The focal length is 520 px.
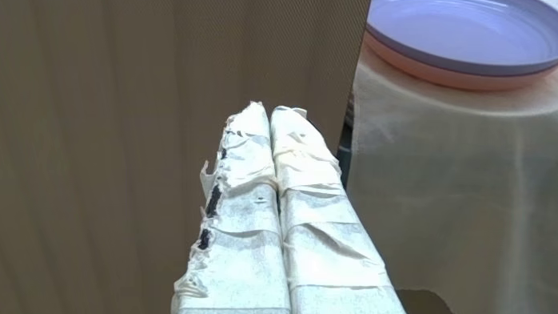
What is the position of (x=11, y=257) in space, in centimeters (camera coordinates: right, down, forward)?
(-24.5, 9.2, 45.2)

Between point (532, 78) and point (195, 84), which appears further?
point (532, 78)

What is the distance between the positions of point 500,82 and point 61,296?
0.446 meters

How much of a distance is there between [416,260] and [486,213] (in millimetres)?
77

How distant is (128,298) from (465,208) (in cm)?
32.7

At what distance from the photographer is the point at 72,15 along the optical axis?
0.304 meters

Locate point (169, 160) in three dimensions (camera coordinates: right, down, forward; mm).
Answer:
(-84, 3, 387)

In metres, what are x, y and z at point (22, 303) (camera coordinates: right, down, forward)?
(-0.260, 0.149, 0.501)

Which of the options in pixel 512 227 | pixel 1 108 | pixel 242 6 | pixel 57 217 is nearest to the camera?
pixel 242 6

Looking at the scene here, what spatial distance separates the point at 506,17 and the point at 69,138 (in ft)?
1.426

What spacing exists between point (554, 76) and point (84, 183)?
1.345 ft

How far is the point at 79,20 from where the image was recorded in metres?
0.306

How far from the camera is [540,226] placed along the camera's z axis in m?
0.474

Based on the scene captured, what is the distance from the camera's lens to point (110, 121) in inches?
14.12

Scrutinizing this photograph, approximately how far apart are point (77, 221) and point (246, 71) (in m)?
0.204

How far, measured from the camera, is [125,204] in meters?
0.416

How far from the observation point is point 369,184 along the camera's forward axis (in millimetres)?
445

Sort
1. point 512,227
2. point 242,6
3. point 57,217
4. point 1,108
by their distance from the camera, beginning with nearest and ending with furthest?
point 242,6 → point 1,108 → point 57,217 → point 512,227

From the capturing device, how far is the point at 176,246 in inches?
17.95

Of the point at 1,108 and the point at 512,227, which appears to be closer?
the point at 1,108

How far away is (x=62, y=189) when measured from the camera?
0.399 meters

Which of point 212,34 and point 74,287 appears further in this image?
point 74,287

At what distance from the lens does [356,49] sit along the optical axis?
1.114 ft
